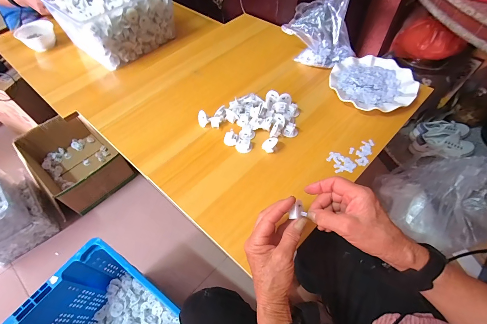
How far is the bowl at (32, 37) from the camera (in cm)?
78.8
